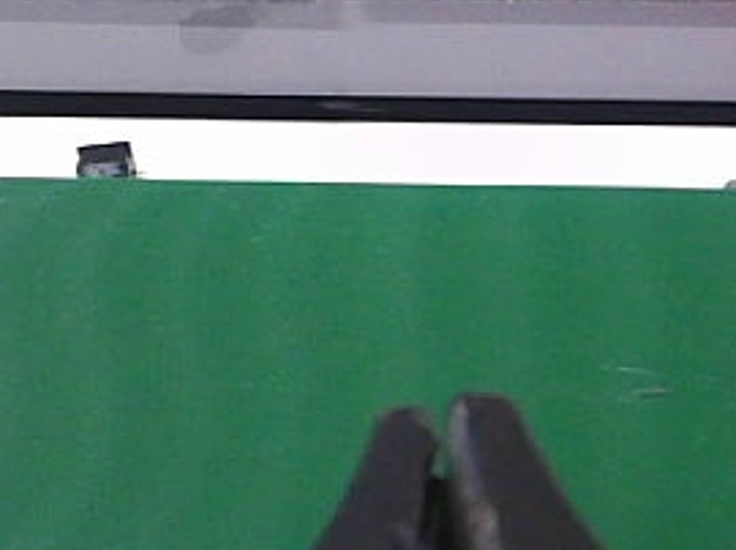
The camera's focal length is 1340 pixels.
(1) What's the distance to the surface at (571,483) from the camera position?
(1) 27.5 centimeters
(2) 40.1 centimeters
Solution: (1)
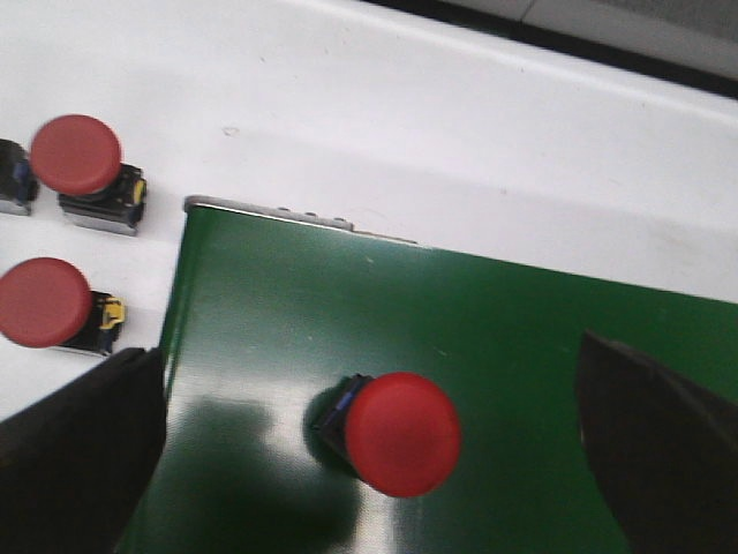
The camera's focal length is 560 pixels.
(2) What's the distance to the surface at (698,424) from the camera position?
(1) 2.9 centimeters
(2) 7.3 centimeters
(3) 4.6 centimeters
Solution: (2)
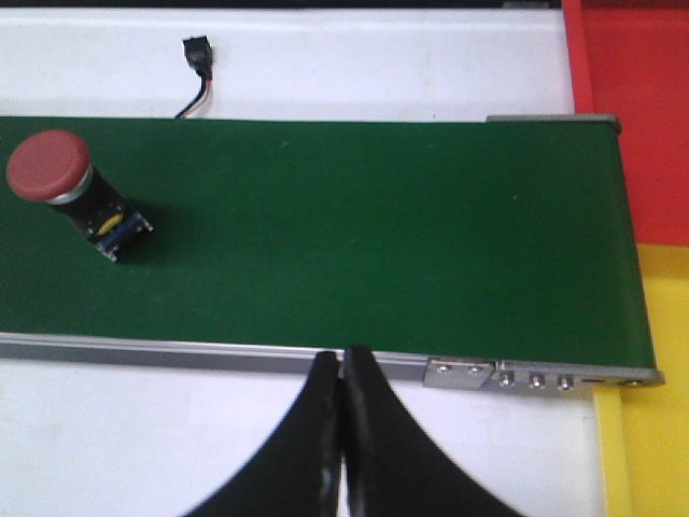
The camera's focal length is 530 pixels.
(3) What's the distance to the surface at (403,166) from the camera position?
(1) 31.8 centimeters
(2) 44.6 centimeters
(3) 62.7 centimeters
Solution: (1)
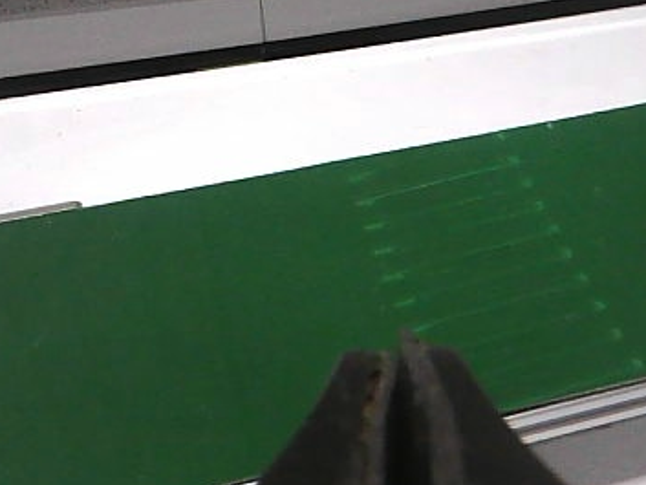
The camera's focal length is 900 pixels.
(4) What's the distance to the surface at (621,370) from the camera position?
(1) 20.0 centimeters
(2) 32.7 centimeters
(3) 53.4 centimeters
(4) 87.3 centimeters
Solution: (2)
